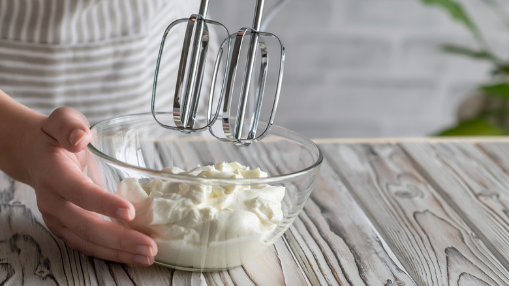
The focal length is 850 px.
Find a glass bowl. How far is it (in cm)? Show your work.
Location: (206, 191)
Opposite edges: (89, 168), (302, 205)
Size in pixels = sqrt((302 - 89)**2 + (205 - 168)**2) = 216 px
Physical size ~ 18.9 cm
Depth = focal length * physical size / size in pixels = 850 * 18.9 / 216 = 74.4 cm
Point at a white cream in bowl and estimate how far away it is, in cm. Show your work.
Location: (205, 215)
Opposite edges: (126, 223), (281, 218)
Size in pixels = sqrt((281 - 126)**2 + (223 - 218)**2) = 155 px
Physical size ~ 13.2 cm
Depth = focal length * physical size / size in pixels = 850 * 13.2 / 155 = 72.4 cm
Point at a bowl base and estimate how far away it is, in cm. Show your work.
Location: (194, 268)
Opposite edges: (154, 263), (239, 266)
Size in pixels = sqrt((239 - 154)**2 + (266 - 263)**2) = 85 px
Physical size ~ 7.6 cm
Depth = focal length * physical size / size in pixels = 850 * 7.6 / 85 = 76.0 cm
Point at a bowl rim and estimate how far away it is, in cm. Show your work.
Location: (208, 179)
Opposite edges: (87, 147), (318, 167)
Size in pixels = sqrt((318 - 87)**2 + (167 - 147)**2) = 232 px
Physical size ~ 19.0 cm
Depth = focal length * physical size / size in pixels = 850 * 19.0 / 232 = 69.6 cm
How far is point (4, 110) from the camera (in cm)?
88.8
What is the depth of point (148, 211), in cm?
71.8
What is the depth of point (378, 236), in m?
0.856
